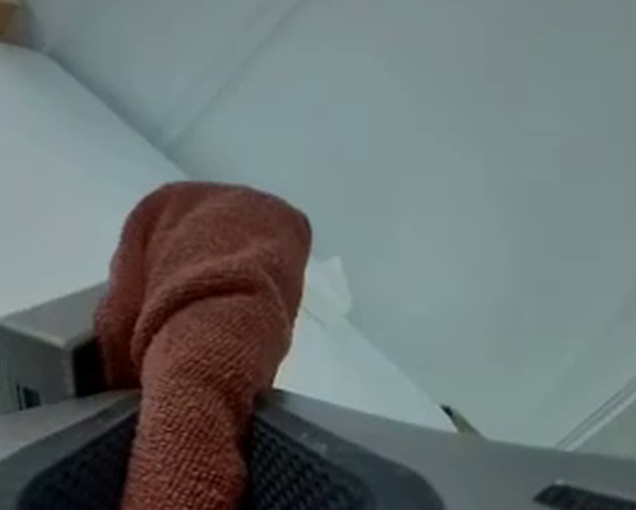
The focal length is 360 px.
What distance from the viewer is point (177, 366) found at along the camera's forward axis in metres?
0.089

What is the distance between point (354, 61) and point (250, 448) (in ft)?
2.085

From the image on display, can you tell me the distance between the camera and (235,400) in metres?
0.093

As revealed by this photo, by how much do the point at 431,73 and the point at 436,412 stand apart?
2.181ft

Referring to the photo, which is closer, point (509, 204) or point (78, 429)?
point (78, 429)

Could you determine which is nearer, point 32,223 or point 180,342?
point 180,342

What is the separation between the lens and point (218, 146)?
611 mm

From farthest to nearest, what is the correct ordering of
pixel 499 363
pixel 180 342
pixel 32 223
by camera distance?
pixel 499 363 > pixel 32 223 > pixel 180 342

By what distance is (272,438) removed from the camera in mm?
90

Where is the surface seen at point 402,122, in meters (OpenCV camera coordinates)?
(0.162, -0.235, 0.668)

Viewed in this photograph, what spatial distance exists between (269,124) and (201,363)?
58.6cm

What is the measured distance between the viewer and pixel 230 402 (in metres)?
0.092

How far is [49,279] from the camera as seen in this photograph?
0.204 m

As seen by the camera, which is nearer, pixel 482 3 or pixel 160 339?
pixel 160 339

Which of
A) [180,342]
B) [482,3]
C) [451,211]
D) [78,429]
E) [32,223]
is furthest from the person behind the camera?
[451,211]

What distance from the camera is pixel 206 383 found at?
0.292ft

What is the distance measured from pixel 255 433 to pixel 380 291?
0.758m

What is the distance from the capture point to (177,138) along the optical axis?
1.921 feet

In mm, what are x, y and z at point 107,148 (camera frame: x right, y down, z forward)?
(-269, -141, 410)

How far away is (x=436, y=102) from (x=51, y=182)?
64.6 cm

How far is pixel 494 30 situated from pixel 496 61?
0.057m

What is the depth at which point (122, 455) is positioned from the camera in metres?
0.080

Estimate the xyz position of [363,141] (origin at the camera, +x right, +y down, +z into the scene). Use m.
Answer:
(0.089, -0.202, 0.669)
